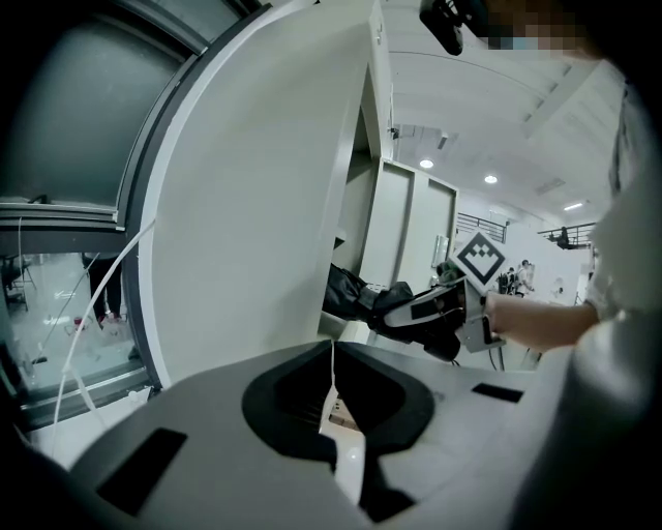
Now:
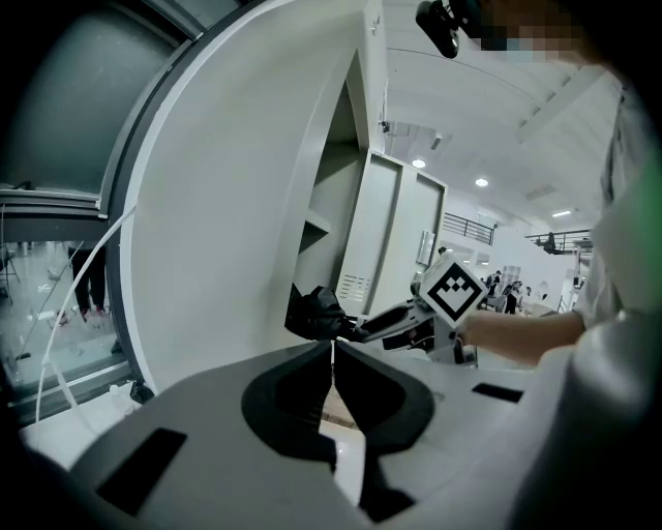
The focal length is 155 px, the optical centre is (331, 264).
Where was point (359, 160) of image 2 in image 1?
[372, 169]
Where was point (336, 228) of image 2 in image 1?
[352, 236]
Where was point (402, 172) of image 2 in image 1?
[414, 178]
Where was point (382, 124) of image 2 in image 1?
[390, 131]
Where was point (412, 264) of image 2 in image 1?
[427, 269]
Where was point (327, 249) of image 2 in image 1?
[344, 258]
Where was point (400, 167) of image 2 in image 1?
[412, 173]
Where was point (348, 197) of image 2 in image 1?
[362, 205]
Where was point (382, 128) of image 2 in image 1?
[391, 135]
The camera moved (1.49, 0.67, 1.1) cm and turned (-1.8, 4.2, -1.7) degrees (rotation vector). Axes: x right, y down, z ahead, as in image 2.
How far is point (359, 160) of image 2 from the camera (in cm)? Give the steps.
Same point in image 1: (372, 169)
Lens distortion: too large to triangulate
Depth by eye ≈ 34.7 cm
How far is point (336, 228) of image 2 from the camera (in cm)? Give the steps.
Same point in image 1: (352, 236)
Lens distortion: small
Corrected for the turn = (352, 236) rotated by (1.8, -4.2, 1.7) degrees = (342, 232)
Disparity in x = 342 − 336 = 6 px, too small to triangulate
Depth by eye ≈ 37.5 cm
